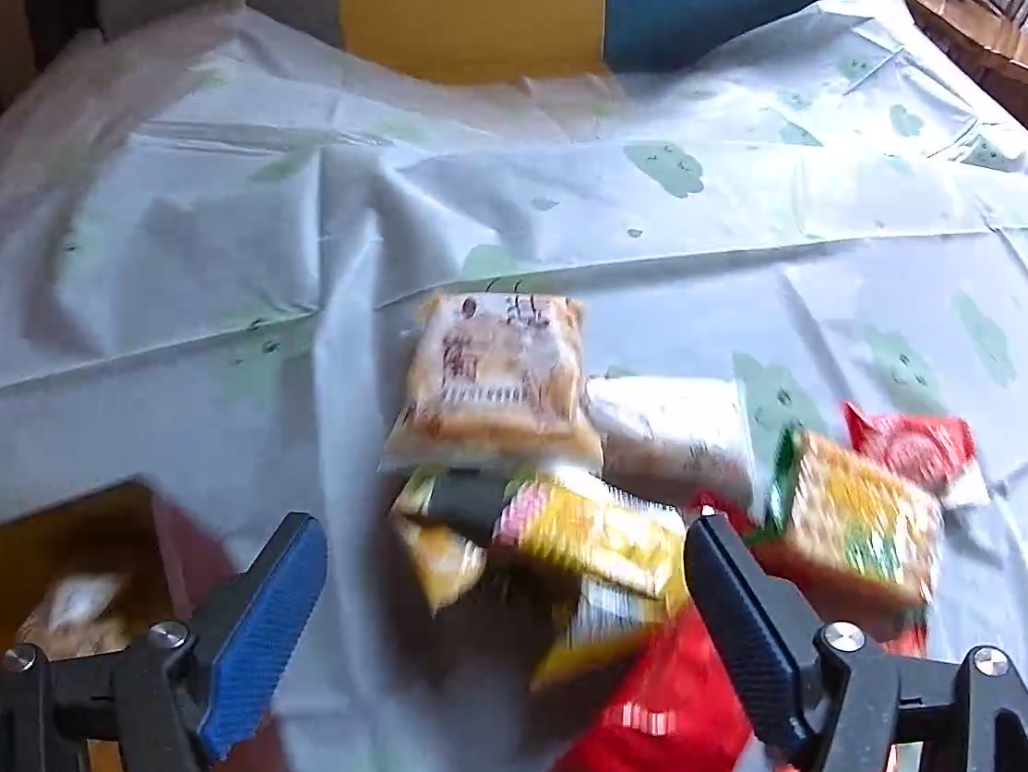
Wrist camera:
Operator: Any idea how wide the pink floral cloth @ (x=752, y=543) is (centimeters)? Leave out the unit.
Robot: Not found.
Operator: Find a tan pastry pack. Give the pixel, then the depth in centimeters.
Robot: (x=495, y=379), 20.2 centimetres
